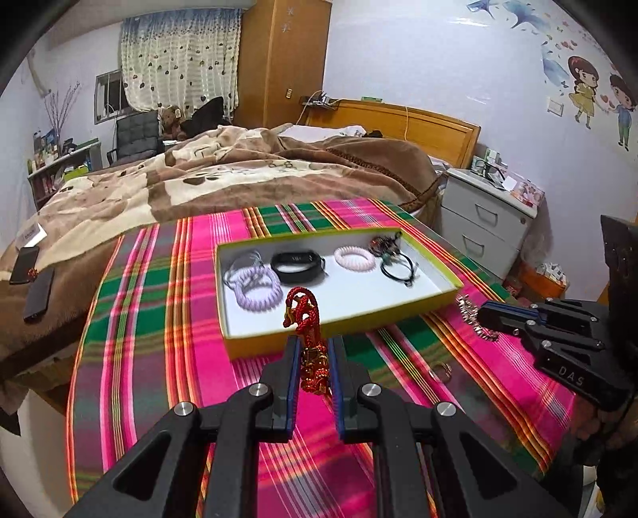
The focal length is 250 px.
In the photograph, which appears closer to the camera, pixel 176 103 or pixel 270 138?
pixel 270 138

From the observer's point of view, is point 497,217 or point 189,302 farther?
point 497,217

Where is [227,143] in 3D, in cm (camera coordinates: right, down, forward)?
(-49.2, -75.2, 114.7)

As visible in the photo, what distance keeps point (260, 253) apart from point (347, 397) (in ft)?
0.867

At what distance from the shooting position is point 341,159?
1.000m

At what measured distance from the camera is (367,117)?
4.683 feet

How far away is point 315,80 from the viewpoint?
1663 millimetres

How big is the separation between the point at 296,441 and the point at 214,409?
119mm

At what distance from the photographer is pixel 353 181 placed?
86.7cm

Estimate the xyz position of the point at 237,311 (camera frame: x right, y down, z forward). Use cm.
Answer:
(-8.4, 3.5, 24.8)

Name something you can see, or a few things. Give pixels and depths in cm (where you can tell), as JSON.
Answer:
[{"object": "yellow tray", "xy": [347, 325], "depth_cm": 22.3}, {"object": "red cord", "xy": [303, 311]}]

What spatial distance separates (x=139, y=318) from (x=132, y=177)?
90.4cm

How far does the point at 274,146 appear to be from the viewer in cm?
121.9

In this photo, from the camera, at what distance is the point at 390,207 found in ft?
1.758

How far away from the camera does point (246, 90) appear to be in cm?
176.4

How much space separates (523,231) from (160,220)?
1173 mm

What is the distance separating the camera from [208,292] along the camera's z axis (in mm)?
267

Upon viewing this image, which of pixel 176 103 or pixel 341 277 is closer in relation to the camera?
pixel 341 277
